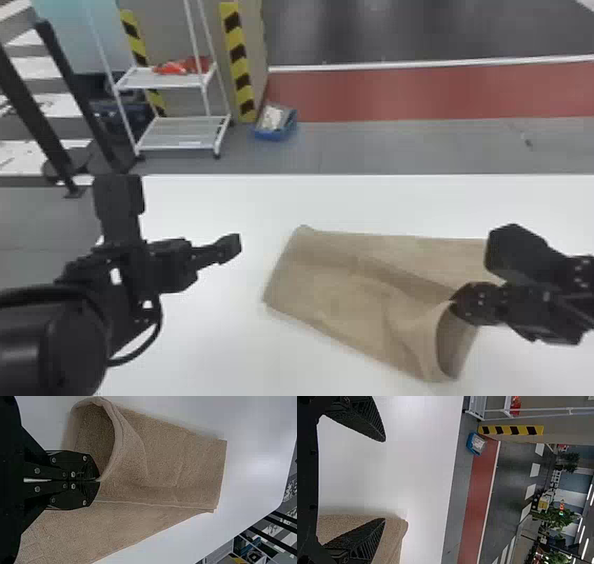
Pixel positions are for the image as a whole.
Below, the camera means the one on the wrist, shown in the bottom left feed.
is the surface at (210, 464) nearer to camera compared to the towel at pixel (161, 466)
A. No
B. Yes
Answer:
A
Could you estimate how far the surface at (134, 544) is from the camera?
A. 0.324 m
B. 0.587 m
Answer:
A
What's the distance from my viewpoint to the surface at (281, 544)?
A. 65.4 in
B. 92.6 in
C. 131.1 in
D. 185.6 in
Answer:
A
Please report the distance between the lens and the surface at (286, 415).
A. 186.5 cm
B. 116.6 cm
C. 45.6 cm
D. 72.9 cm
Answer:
C
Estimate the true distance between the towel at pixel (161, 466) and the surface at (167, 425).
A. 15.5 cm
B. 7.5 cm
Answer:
B
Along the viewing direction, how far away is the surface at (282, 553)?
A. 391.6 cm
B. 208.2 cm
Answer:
B
